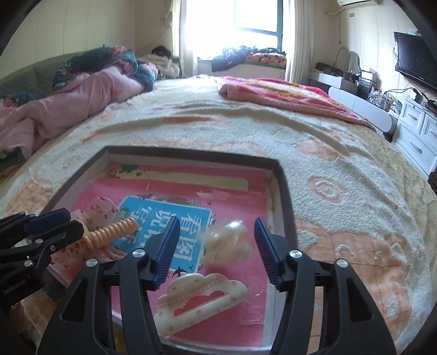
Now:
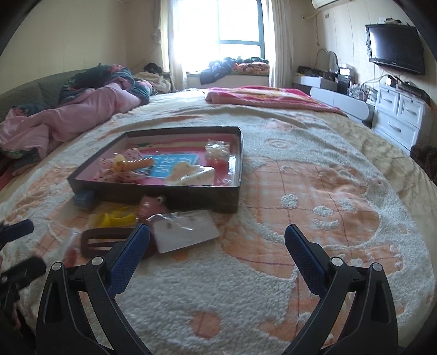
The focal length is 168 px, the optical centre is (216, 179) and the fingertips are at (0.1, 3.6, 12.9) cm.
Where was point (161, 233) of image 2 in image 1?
out of view
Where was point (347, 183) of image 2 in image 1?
[396, 266]
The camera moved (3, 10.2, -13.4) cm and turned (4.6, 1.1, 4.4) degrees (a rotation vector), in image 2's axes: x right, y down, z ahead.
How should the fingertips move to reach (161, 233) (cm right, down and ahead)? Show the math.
In image 1: out of view, so can't triangulate
Estimated depth ≈ 15.3 cm
Right of the camera ≈ -5.4 cm
Down from the camera ≈ 5.3 cm
Offset = (right, down, depth) - fingertips = (-5.4, 5.3, 15.3) - (0.1, 3.6, 12.9) = (-5.5, 1.7, 2.4) cm
Between the fingers? no
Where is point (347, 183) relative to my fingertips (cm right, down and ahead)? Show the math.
In image 1: (396, 266)
Lens distortion: too large to triangulate
Estimated depth ≈ 22.7 cm
Right of the camera ≈ 22.7 cm
Down from the camera ≈ 0.8 cm
Offset = (right, down, depth) - fingertips = (22.7, 0.8, 22.7) - (0.1, 3.6, 12.9) = (22.6, -2.8, 9.8) cm
Between the fingers? no
